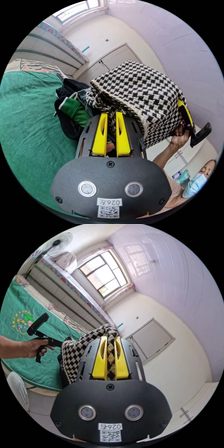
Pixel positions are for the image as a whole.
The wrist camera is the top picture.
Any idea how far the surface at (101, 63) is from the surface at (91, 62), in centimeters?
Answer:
Approximately 32.8 centimeters.
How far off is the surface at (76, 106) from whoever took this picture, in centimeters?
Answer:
Looks like 25.7 centimeters.
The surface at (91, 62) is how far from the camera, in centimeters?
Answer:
Roughly 166.2 centimeters.
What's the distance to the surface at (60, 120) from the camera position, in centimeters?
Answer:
24.6 centimeters, roughly.
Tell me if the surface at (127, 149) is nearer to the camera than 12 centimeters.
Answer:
Yes
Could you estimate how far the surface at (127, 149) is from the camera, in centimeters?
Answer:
It's 6.6 centimeters away.
